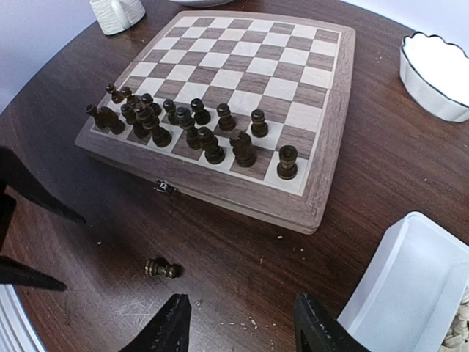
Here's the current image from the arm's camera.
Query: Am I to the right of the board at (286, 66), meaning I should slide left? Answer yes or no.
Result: no
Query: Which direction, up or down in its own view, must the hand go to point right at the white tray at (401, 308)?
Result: down
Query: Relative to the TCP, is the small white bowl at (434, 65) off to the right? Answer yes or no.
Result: yes
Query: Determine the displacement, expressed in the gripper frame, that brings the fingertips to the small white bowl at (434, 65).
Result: right 0.277 m; up 0.127 m; forward 0.233 m
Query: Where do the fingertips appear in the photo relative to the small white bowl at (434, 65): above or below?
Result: below
